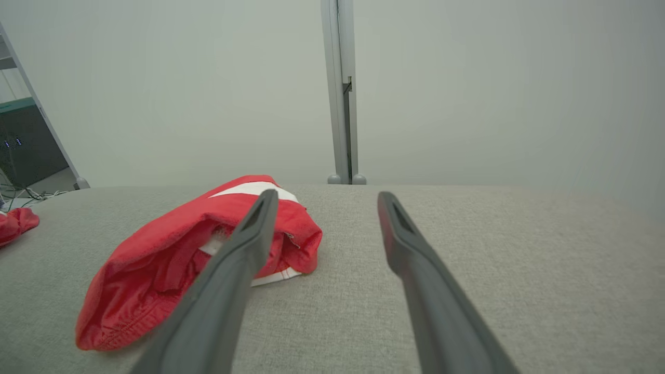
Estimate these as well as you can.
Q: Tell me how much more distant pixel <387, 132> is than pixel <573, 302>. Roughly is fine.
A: Estimated 432 millimetres.
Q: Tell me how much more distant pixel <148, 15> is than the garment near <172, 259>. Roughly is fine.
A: Estimated 406 millimetres.
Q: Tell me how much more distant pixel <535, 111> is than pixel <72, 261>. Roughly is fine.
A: Estimated 257 millimetres.
